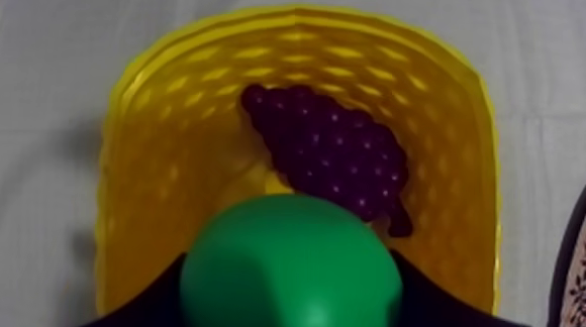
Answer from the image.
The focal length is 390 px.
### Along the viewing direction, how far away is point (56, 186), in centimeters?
Close to 29.4 cm.

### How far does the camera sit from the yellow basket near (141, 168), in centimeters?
It's roughly 20.4 cm from the lens.

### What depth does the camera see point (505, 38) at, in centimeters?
It's roughly 29.5 cm from the lens.

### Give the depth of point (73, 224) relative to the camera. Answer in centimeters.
28.9 cm or so.

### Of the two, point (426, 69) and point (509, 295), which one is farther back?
Probably point (509, 295).

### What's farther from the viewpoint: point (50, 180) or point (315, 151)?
It's point (50, 180).

